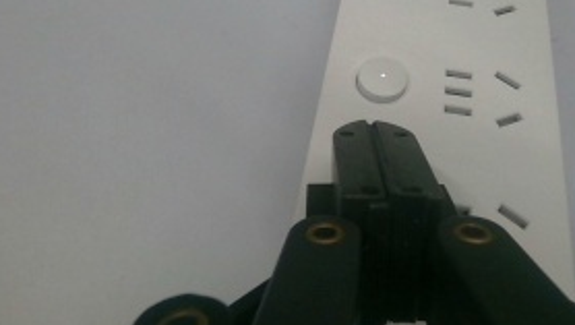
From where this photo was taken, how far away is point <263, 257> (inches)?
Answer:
Approximately 5.4 in.
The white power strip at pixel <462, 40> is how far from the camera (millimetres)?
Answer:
Approximately 136 mm.
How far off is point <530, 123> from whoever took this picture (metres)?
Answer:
Approximately 0.121 m.
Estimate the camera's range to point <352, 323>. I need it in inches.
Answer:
Approximately 2.1 in.
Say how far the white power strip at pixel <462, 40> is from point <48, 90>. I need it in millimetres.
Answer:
Approximately 146 mm.
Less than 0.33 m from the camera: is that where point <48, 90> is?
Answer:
Yes.
